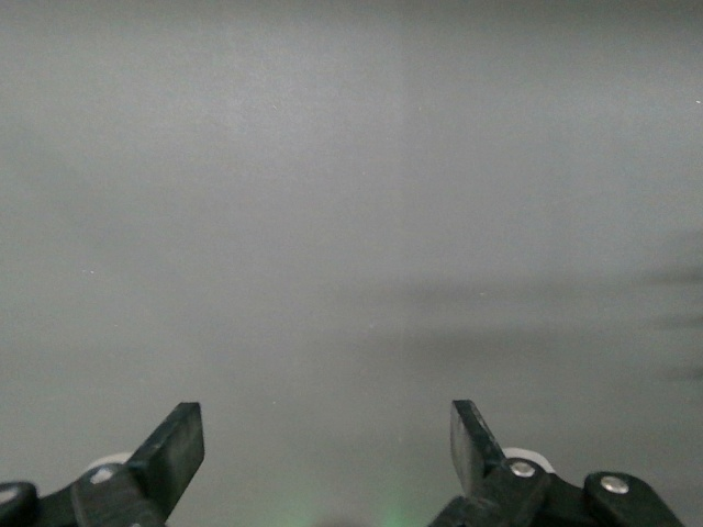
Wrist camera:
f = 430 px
In the depth comparison of pixel (369, 413) and pixel (323, 131), the closer one is pixel (323, 131).
A straight line from pixel (472, 23) to pixel (537, 38) would be 8.1 cm long.
Looking through the camera, pixel (183, 441) is about 13.5 cm away.
The distance of pixel (323, 131) from pixel (369, 413) is about 39.8 cm.
From the look of it, pixel (23, 57) is 52.1 cm from the camera.
Measured from the camera, pixel (472, 23) is 50.8 cm away.
Measured from the camera, pixel (522, 143) is 53.7 cm away.
The real-world distance between pixel (522, 143) and pixel (23, 57) is approximately 62.8 cm.
